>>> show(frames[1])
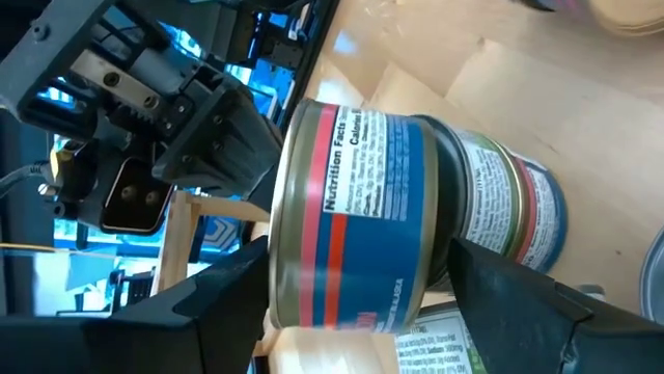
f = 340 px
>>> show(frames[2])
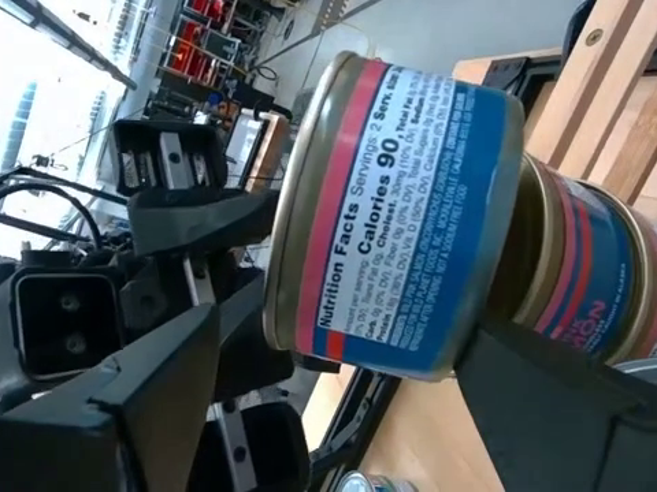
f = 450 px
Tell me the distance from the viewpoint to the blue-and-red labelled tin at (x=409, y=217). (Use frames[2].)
It's roughly 3.6 inches from the lens.

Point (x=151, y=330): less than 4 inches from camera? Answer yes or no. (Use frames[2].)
No.

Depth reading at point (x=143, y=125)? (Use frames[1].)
Maybe 6.4 inches.

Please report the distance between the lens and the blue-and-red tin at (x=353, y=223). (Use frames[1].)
3.7 inches from the camera.

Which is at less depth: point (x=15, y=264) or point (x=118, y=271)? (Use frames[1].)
That would be point (x=118, y=271).

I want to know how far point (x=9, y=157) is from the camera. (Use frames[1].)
It's roughly 88.4 inches from the lens.

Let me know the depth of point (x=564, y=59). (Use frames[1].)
Looks like 6.9 inches.

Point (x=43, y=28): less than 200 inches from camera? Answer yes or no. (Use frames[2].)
Yes.

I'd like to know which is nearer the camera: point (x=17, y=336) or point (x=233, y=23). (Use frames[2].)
Point (x=17, y=336) is closest.

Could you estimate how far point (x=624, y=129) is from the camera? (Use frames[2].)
About 8.6 inches.

